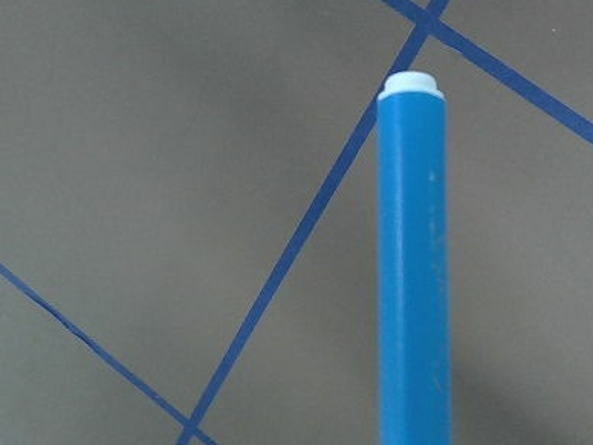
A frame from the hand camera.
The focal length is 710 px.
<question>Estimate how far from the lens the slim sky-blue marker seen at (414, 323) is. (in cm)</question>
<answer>14.4 centimetres</answer>
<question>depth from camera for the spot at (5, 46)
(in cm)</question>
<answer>58.0 centimetres</answer>
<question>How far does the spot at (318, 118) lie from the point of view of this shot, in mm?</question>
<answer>473 millimetres</answer>
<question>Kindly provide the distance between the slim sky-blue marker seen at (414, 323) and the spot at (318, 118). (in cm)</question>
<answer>34.1 centimetres</answer>
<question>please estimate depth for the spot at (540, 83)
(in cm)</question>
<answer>39.9 centimetres</answer>
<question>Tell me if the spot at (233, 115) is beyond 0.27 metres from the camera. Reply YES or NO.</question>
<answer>YES</answer>
